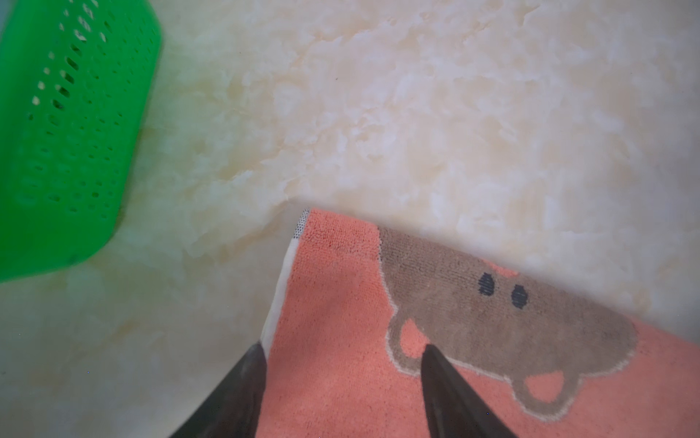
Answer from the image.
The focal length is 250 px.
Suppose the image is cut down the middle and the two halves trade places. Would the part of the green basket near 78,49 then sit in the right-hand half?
yes
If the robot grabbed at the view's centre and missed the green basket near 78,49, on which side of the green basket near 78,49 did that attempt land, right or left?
right
